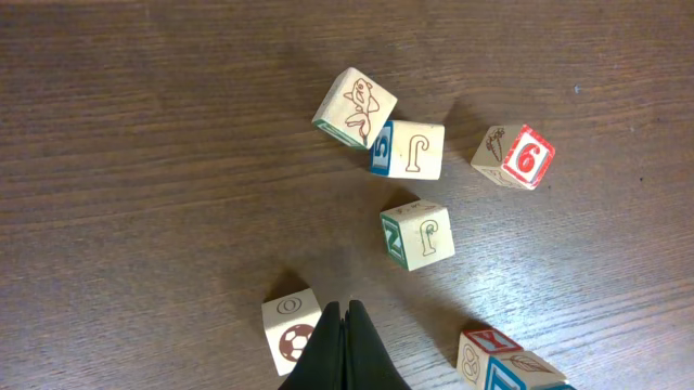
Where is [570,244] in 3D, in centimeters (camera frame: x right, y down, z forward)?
(17.0, 3.7, 26.6)

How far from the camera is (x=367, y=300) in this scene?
0.742ft

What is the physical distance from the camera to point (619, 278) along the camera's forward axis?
0.936ft

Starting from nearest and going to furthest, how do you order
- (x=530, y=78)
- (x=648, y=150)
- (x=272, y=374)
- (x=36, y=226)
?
(x=36, y=226)
(x=272, y=374)
(x=530, y=78)
(x=648, y=150)

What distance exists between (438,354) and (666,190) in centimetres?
23.4

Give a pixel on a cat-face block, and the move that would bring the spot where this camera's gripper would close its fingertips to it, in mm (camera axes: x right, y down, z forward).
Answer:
[355, 106], offset (4, -79, 81)

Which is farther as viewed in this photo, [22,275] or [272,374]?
[272,374]

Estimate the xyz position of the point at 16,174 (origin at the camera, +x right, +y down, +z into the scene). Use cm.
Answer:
(-16.0, -1.0, 16.8)

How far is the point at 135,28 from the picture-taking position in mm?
174

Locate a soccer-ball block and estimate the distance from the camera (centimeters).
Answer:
(290,327), 18.2 centimeters

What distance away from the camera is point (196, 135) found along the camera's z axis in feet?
0.615

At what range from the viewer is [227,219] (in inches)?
7.75

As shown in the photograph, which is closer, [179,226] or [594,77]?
[179,226]

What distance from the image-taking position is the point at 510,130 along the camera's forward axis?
213mm

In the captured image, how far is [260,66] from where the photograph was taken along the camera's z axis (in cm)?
19.2

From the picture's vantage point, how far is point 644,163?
0.277 metres

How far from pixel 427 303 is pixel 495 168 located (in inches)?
3.94

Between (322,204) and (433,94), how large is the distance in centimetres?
9.8

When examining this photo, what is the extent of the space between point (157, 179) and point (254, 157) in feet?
0.168
